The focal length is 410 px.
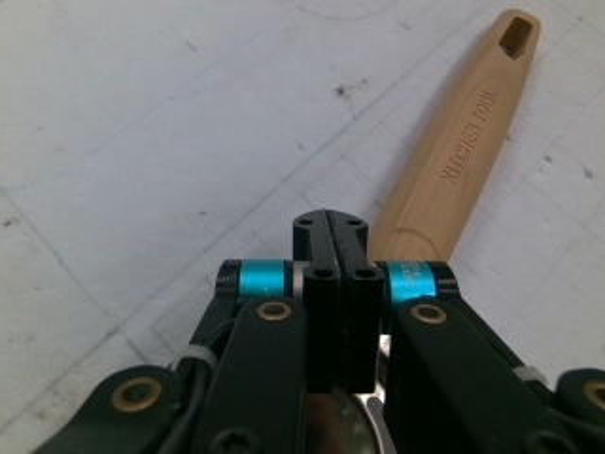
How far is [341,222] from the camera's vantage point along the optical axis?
0.308 feet

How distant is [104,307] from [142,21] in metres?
0.105

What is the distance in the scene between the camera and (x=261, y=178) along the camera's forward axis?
5.11 inches

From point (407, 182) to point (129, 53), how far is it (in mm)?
106

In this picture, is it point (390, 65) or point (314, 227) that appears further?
point (390, 65)

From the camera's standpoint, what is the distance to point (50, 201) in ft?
0.396

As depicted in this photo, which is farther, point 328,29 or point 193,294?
point 328,29

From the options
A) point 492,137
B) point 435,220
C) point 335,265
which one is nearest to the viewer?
point 335,265

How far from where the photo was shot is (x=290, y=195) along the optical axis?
5.06 inches

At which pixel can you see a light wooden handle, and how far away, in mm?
(464, 142), 131 mm

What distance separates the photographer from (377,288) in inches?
2.84

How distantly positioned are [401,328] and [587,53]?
0.519 feet

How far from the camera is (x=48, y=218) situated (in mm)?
119

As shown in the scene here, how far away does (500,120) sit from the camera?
13.7 centimetres

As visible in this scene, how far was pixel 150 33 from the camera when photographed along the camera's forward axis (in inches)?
5.78

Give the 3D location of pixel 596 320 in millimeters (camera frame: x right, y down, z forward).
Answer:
(87, 28, 123)

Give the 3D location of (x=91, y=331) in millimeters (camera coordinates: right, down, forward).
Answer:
(-57, 28, 109)

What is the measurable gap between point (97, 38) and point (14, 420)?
12.4 cm
